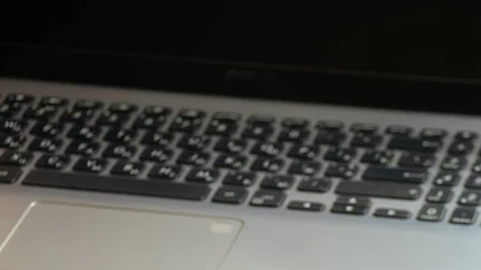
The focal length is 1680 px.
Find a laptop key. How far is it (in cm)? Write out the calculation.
Location: (116, 185)
Opposite edges: (26, 177), (208, 192)
Size in the image = sqrt((208 - 26)**2 + (192 - 177)**2) = 183 px
Actual size ~ 10.3 cm
Depth = focal length * actual size / size in the image = 1680 * 10.3 / 183 = 94.6 cm
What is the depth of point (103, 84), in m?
1.053
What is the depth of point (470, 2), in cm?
98.1
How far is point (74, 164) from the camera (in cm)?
96.1
